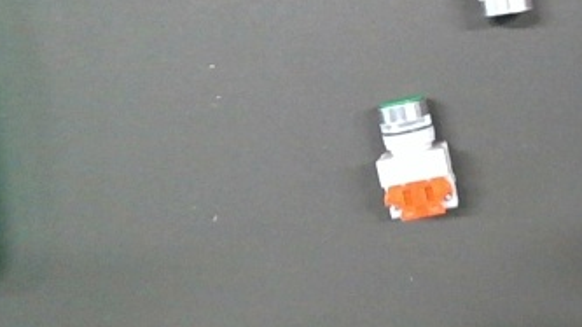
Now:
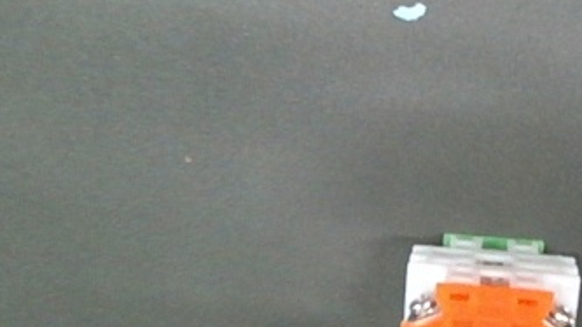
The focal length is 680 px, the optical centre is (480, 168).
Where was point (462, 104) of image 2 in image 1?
out of view
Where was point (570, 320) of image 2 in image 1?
out of view
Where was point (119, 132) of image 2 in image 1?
out of view
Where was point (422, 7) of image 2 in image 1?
out of view
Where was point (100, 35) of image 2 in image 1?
out of view
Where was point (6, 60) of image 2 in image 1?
out of view
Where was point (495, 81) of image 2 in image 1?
out of view
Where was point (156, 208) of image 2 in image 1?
out of view
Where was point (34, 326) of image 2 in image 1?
out of view
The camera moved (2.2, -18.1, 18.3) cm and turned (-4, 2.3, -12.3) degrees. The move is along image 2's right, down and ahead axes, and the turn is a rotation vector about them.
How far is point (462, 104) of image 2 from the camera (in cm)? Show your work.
Same point in image 1: out of view, so can't triangulate
Depth ≈ 15.4 cm
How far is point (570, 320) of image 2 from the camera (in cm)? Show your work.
Same point in image 1: out of view, so can't triangulate
Depth ≈ 14.1 cm
